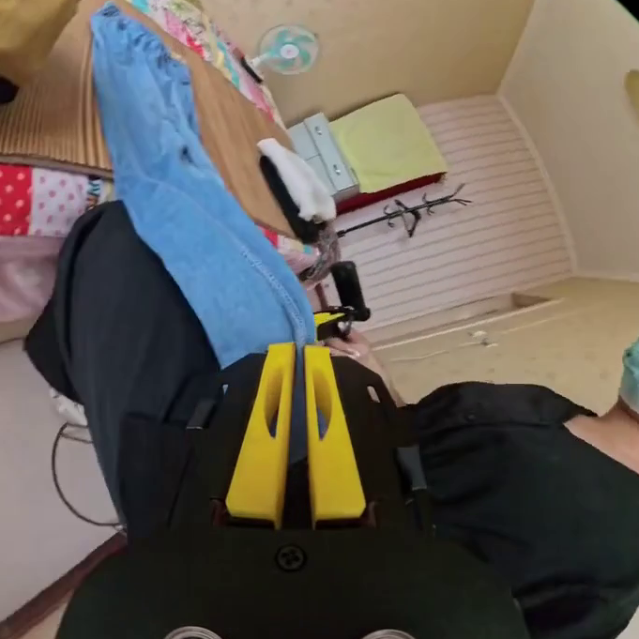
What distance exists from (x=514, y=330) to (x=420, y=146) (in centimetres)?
173.6

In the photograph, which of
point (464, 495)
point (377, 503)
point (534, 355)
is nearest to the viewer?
point (377, 503)

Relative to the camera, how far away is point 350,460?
0.226 feet

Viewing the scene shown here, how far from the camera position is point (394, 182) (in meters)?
2.13

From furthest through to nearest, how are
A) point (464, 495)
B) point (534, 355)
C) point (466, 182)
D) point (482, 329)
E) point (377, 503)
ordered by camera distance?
point (466, 182), point (482, 329), point (534, 355), point (464, 495), point (377, 503)

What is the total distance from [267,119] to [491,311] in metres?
2.38

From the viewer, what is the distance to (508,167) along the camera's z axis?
6.757 ft

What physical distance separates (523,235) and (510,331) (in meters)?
1.54

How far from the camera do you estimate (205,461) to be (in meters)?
0.07

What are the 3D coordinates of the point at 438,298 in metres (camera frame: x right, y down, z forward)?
(1.180, -0.225, 2.491)

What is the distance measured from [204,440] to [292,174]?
96.3cm

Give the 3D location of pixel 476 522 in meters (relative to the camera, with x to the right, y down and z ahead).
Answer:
(0.142, 0.171, 0.164)

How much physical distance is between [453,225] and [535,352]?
1737 millimetres

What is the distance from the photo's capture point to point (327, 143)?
6.814 ft

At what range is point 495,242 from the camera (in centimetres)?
223.3

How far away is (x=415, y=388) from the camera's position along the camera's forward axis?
3.495 ft

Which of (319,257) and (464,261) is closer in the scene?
(319,257)

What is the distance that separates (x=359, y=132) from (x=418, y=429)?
8.466ft

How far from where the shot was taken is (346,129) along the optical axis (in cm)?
211.0

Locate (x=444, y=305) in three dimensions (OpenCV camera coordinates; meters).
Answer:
(1.242, -0.162, 2.488)

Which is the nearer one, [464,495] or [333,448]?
[333,448]

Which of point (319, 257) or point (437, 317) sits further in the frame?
point (437, 317)

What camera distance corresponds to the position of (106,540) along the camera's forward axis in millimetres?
456
